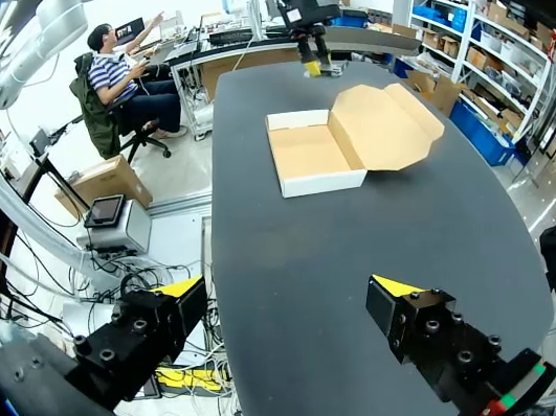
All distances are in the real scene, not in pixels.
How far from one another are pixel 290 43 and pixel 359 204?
4.593 ft

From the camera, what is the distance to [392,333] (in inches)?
2.87

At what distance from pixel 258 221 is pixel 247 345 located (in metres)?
0.18

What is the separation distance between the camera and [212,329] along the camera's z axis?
0.86 m

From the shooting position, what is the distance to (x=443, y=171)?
38.0 cm

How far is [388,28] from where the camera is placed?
1582 mm

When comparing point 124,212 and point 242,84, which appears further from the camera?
point 124,212

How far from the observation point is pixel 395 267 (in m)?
0.28

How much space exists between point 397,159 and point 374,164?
0.04 m

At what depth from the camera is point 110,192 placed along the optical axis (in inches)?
41.58

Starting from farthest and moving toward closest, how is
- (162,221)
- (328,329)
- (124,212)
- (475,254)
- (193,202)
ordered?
1. (193,202)
2. (162,221)
3. (124,212)
4. (475,254)
5. (328,329)

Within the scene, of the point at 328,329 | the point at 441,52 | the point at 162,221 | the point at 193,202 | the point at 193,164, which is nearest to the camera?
the point at 328,329

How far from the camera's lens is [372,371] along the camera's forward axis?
0.656 ft

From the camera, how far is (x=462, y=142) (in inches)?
17.38

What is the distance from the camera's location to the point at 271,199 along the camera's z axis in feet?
1.19

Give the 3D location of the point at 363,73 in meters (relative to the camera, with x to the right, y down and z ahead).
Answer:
(0.324, -0.518, 0.685)

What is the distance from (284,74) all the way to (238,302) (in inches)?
28.28

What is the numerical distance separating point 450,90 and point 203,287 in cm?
265.6

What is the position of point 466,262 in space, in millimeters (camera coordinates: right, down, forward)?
(317, 96, 263)

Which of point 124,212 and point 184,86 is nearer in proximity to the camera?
point 124,212

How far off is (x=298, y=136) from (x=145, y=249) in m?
1.01

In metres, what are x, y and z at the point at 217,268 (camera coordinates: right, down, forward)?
(-0.087, 0.086, 0.299)

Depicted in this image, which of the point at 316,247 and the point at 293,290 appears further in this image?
the point at 316,247
